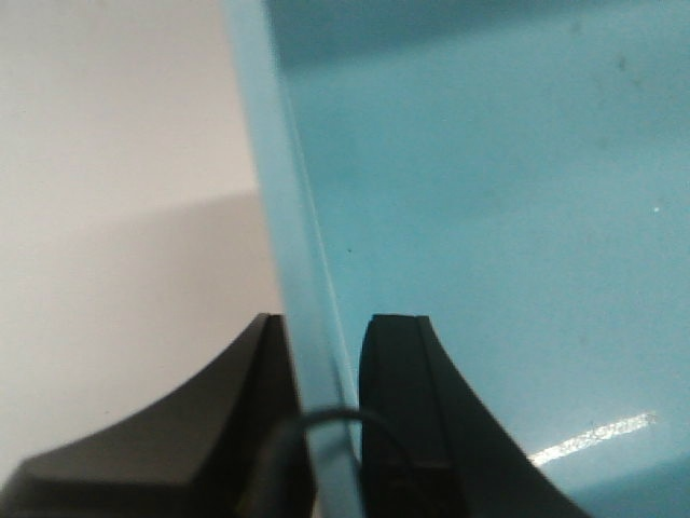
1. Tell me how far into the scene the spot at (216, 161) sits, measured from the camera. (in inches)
Looks like 11.7 in.
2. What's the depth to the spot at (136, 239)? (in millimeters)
About 282 mm from the camera.
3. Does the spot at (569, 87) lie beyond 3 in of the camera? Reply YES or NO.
YES.
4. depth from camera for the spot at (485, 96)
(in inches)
I'd say 7.5 in.
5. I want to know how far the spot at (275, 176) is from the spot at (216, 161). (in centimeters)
The distance is about 21.9 cm.
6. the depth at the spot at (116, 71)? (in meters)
That's 0.296 m.
